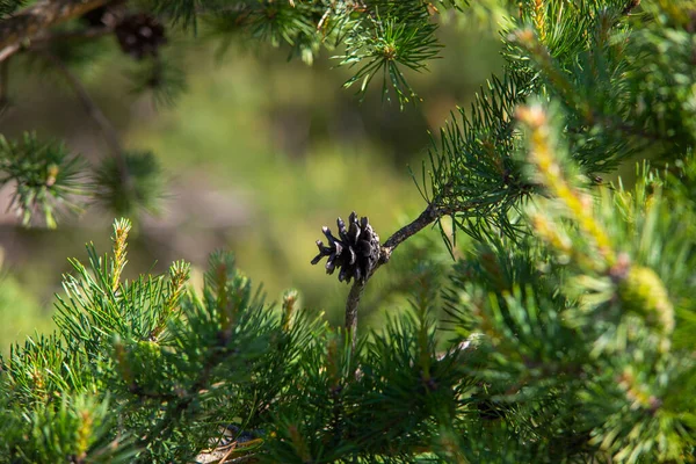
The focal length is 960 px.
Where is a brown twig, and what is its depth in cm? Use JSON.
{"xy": [384, 259], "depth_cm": 57.7}
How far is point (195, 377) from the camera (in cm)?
50.2
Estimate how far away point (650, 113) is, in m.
0.497
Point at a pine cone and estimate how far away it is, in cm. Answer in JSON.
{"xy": [350, 249], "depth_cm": 56.1}
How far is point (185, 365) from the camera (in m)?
0.500
